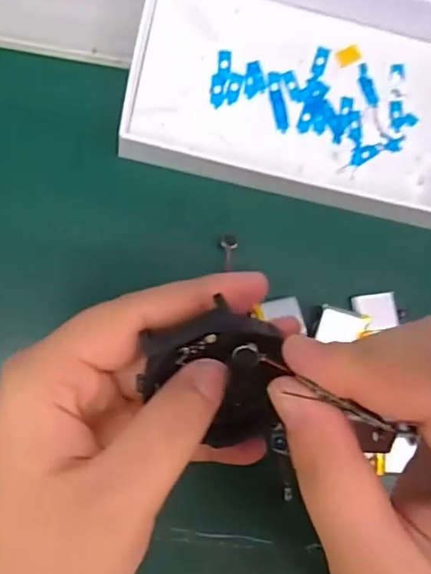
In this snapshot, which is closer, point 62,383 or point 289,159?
point 62,383

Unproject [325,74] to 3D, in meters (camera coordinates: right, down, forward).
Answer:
(0.054, -0.105, 0.304)

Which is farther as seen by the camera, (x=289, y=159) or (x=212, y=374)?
(x=289, y=159)

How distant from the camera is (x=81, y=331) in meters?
0.17

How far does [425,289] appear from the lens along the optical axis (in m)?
0.35

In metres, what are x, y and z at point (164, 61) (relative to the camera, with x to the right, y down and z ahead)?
(-0.026, -0.110, 0.289)

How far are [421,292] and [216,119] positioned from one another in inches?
6.21

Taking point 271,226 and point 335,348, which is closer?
point 335,348

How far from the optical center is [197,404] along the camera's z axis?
0.17 metres

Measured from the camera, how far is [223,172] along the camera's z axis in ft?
0.94

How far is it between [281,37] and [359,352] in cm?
20.9

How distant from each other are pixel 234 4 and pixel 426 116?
4.42 inches

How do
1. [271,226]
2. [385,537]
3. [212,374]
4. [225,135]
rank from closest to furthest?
[385,537], [212,374], [225,135], [271,226]

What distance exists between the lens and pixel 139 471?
0.15 meters

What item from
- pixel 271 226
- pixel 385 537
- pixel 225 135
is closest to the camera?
pixel 385 537

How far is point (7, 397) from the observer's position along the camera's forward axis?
0.535ft

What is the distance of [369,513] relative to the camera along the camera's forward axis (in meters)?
0.15

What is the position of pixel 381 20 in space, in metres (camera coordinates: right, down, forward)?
(0.081, -0.132, 0.309)

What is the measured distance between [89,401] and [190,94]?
0.588 ft

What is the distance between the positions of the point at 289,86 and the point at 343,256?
110 mm

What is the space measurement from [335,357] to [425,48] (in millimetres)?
230

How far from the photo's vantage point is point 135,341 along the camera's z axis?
0.17 meters

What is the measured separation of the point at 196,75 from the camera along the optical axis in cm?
29.1
